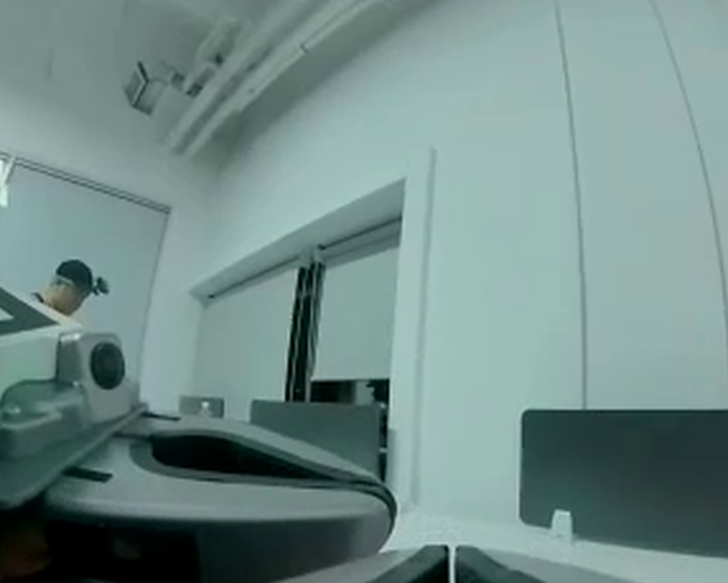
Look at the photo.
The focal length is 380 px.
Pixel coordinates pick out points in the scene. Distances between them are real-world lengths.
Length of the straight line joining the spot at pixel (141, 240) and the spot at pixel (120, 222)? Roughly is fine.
19 cm
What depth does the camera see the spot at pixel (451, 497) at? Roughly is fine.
90 cm
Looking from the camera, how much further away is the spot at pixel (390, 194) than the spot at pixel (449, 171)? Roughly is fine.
26 cm
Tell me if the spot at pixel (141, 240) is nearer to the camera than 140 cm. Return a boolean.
false
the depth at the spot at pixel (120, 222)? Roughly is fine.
267 cm
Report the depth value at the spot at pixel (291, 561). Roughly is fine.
9 cm
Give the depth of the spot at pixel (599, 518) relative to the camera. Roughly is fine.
53 cm
